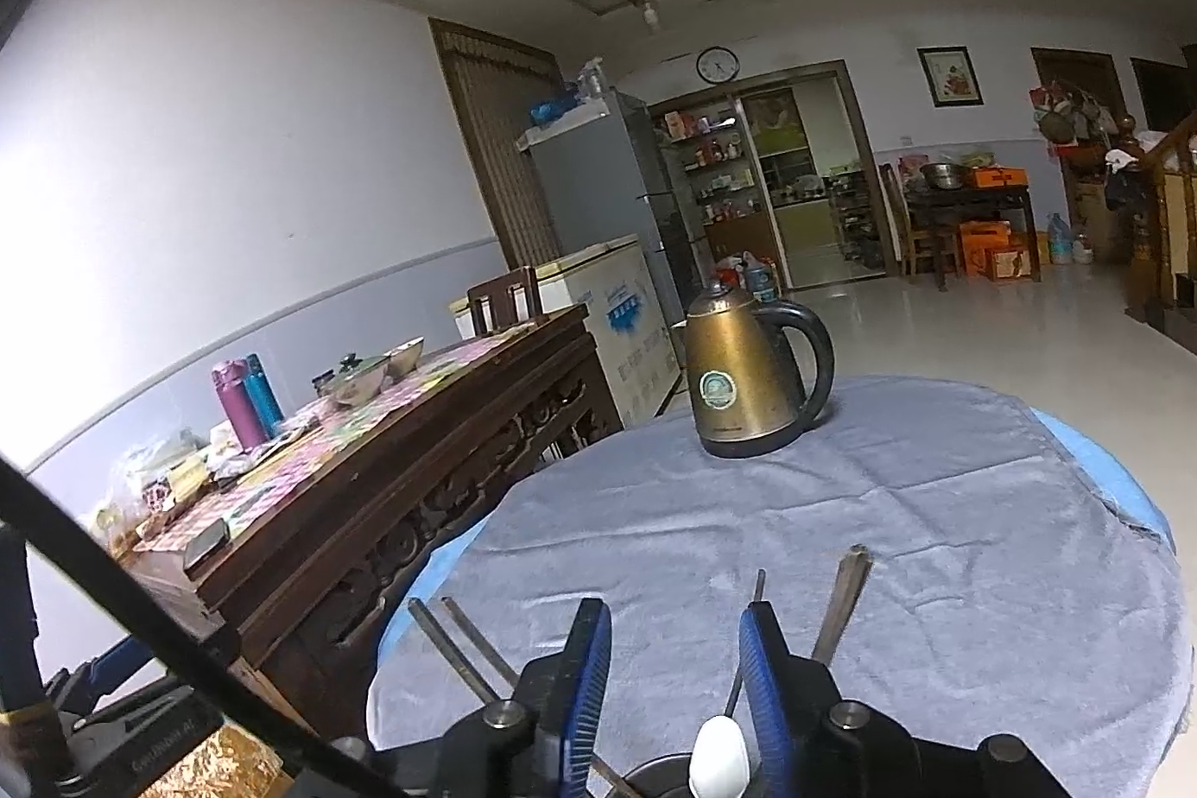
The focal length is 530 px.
(1) Quick one: depth of the carved wooden sideboard at (313, 581)? No need to be exact.
Solution: about 493 mm
(2) Determine the physical width of the brass kettle at (749, 402). No need to be exact.
Solution: about 190 mm
(3) Need depth of the brass kettle at (749, 402) from the camera. No need to be exact.
Solution: about 666 mm
(4) ok so the grey cloth at (1013, 604) and the white spoon at (720, 772), which one is further away from the camera in this shot
Solution: the grey cloth
